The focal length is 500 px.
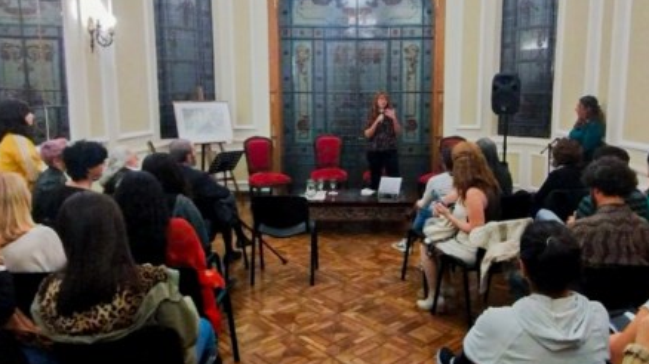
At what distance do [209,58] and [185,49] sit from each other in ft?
1.14

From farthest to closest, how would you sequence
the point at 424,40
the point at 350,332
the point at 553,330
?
the point at 424,40 → the point at 350,332 → the point at 553,330

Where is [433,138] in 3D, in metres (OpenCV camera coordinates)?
(1.48, -0.59, 6.65)

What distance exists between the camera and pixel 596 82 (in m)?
4.76

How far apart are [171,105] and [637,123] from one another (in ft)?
16.7

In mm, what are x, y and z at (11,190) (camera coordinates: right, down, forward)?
(-1317, 30, 2160)

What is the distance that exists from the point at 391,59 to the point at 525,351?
5700 mm

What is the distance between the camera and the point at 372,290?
3.73m

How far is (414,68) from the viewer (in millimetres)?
6654

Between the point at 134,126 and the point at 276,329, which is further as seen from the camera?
the point at 134,126

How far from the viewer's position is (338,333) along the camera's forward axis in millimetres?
3108

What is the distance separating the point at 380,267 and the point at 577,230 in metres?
2.12

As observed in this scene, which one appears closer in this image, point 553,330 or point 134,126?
point 553,330

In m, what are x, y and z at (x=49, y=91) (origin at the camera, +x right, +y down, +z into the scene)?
(-2.31, -0.77, 4.26)

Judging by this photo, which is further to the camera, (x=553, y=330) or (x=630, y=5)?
(x=630, y=5)

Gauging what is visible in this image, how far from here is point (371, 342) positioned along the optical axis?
9.82 feet

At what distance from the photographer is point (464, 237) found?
10.0 feet

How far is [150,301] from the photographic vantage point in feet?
5.36

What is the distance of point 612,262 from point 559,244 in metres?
0.99

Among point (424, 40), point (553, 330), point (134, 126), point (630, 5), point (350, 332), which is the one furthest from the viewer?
point (424, 40)

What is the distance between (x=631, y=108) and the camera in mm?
4126

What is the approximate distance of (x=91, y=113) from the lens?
15.4 ft

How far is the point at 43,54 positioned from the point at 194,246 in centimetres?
285
